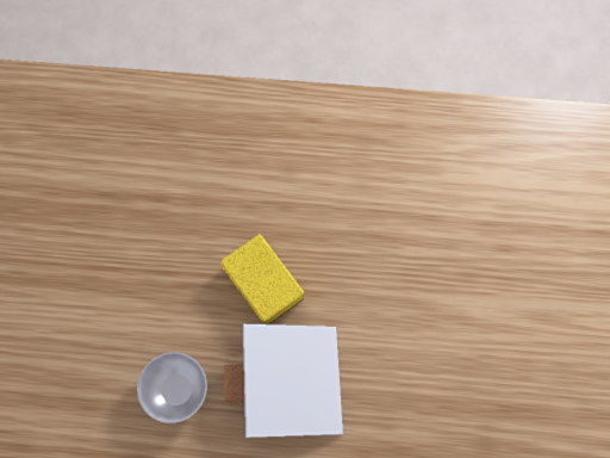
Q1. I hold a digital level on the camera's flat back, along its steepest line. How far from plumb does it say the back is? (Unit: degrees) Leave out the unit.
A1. 72

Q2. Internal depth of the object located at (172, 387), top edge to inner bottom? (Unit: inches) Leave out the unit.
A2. 1.2

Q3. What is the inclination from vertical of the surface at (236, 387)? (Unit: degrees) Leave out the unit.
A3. 90

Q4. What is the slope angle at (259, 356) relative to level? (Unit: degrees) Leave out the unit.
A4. 23

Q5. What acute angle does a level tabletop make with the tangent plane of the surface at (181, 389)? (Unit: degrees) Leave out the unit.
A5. 0

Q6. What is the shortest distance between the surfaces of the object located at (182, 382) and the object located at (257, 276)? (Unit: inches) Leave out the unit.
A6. 3.6

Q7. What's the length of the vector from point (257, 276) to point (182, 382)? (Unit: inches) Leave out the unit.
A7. 6.3

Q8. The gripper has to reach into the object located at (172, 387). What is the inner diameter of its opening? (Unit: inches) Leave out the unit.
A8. 3.1

